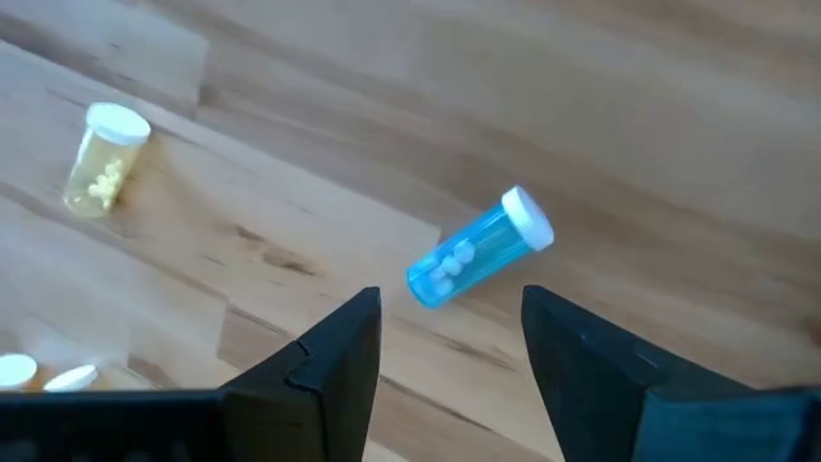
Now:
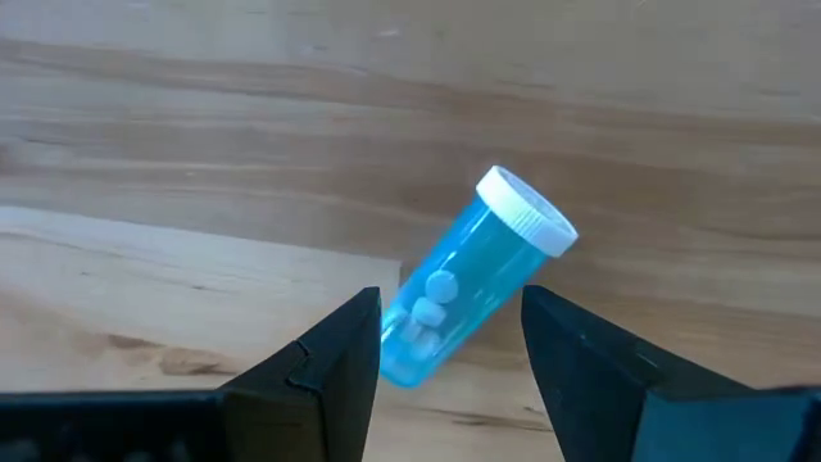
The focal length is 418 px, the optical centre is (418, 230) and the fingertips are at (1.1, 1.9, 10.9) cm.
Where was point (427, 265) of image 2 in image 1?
[458, 236]
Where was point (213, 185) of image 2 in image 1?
[332, 146]
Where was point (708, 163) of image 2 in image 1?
[650, 221]
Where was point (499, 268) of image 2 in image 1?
[502, 250]
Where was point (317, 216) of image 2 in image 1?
[392, 182]
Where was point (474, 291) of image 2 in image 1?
[482, 257]
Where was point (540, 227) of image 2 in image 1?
[533, 232]
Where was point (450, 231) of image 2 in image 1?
[477, 219]
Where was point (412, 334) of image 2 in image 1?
[438, 275]
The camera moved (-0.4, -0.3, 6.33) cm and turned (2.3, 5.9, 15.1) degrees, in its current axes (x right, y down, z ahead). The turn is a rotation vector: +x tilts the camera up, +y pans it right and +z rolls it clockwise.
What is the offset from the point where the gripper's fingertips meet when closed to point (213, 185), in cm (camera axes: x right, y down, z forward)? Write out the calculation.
Same point in image 1: (332, 146)
Lens distortion: small
Corrected for the turn = (332, 146) rotated by (-2.3, -5.9, -15.1) degrees = (270, 192)
Disparity in x = 270 − 213 = 57 px
Pixels from centre = 270 − 418 = -148 px
Depth = (focal length × move right − pixels from centre × move ahead) / disparity = (418 × (-0.4) − (-148) × 6.33) / 57 = (-167.2 − (-936.84)) / 57 = 769.64 / 57 = 13.5 cm
Right of the camera = (x − centre x) × depth / focal length = (213 − 418) × 13.5 / 418 = -6.6 cm
Down from the camera = (y − centre y) × depth / focal length = (185 − 230) × 13.5 / 418 = -1.5 cm
Offset = (right, down, depth) − fingertips = (-6.6, -1.5, 13.5) − (1.1, 1.9, 10.9) = (-7.7, -3.4, 2.6) cm
Between the fingers? no
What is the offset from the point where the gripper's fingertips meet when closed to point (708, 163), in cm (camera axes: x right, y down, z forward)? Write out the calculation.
Same point in image 1: (650, 221)
Lens distortion: small
Corrected for the turn = (650, 221) rotated by (-2.3, -5.9, -15.1) degrees = (589, 186)
Disparity in x = 589 − 708 = -119 px
Pixels from centre = 589 − 418 = 171 px
Depth = (focal length × move right − pixels from centre × move ahead) / disparity = (418 × (-0.4) − 171 × 6.33) / (-119) = (-167.2 − 1082.43) / (-119) = -1249.63 / (-119) = 10.5 cm
Right of the camera = (x − centre x) × depth / focal length = (708 − 418) × 10.5 / 418 = 7.3 cm
Down from the camera = (y − centre y) × depth / focal length = (163 − 230) × 10.5 / 418 = -1.7 cm
Offset = (right, down, depth) − fingertips = (7.3, -1.7, 10.5) − (1.1, 1.9, 10.9) = (6.2, -3.6, -0.4) cm
Between the fingers? no
